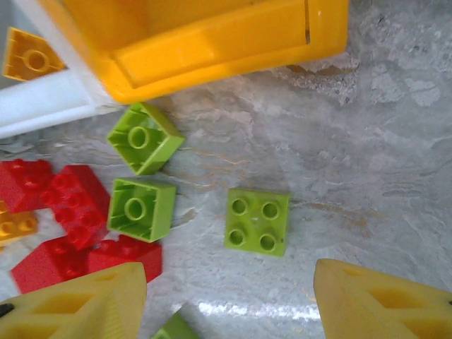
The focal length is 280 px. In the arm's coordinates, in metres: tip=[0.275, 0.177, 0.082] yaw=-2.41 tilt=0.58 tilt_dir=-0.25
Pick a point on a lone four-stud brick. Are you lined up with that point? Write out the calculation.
Lone four-stud brick: pixel (257, 222)
Going straight down, the gripper lands at: (261, 243)
Offset right in the image ≈ -0.002 m
Offset up in the image ≈ 0.010 m
Image right, in the arm's axes = (cos(yaw), sin(yaw)) = (cos(-2.41), sin(-2.41)) = (-0.744, -0.668)
Image up, in the arm's axes = (-sin(yaw), cos(yaw)) = (0.668, -0.744)
Move = offset right × image right + offset up × image up = -0.002 × (-0.744, -0.668) + 0.010 × (0.668, -0.744) = (0.008, -0.006) m
New position = tip + move = (0.275, 0.177) + (0.008, -0.006) = (0.283, 0.171) m
Length of the move = √(0.008² + (-0.006)²) = 0.010 m
Lined up (within 0.02 m)? 0.010 < 0.02, so yes
